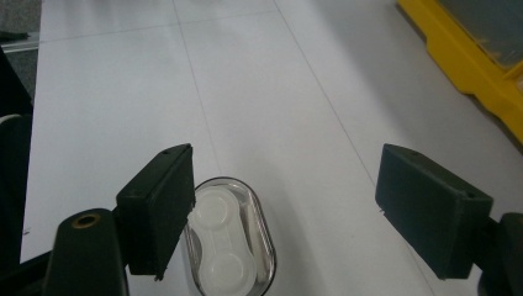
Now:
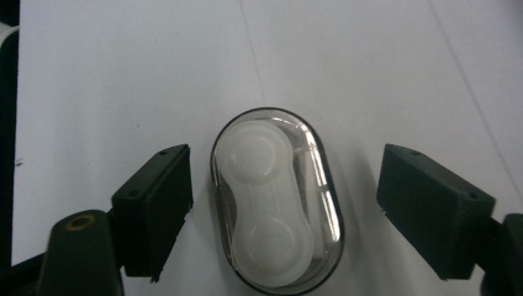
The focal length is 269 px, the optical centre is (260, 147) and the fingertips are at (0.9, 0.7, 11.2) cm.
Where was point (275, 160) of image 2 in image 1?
[228, 212]
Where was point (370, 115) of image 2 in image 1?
[292, 178]
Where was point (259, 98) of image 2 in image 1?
[216, 170]
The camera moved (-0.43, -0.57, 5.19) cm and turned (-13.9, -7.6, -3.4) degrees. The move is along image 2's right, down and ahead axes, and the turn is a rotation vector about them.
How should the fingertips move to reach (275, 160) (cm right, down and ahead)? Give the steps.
Same point in image 1: (228, 212)
Lens distortion: small, but the parallax is too slight for a reliable depth
Depth ~ 9.6 cm
Right of the camera = (x - centre x) * depth / focal length = (275 - 260) * 9.6 / 269 = 0.5 cm
Down from the camera = (y - centre y) * depth / focal length = (160 - 147) * 9.6 / 269 = 0.5 cm
Offset = (right, down, depth) - fingertips = (0.5, 0.5, 9.6) - (0.9, 0.7, 11.2) = (-0.4, -0.2, -1.6) cm
Would the fingertips close on that exact spot? yes
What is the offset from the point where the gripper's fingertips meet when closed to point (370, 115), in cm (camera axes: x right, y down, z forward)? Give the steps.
Same point in image 1: (292, 178)
Lens distortion: small
Without the rotation = (292, 178) rotated by (13.9, 7.6, 3.4) degrees = (329, 115)
Shift in x = 329 - 370 = -41 px
Pixels from centre = 329 - 260 = 69 px
Depth = (focal length * move right - pixels from centre * move ahead) / shift = (269 * (-0.43) - 69 * 5.19) / (-41) = (-115.67 - 358.11) / (-41) = -473.78 / (-41) = 11.6 cm
Right of the camera = (x - centre x) * depth / focal length = (370 - 260) * 11.6 / 269 = 4.7 cm
Down from the camera = (y - centre y) * depth / focal length = (115 - 147) * 11.6 / 269 = -1.4 cm
Offset = (right, down, depth) - fingertips = (4.7, -1.4, 11.6) - (0.9, 0.7, 11.2) = (3.8, -2.1, 0.4) cm
Would the fingertips close on that exact spot? no
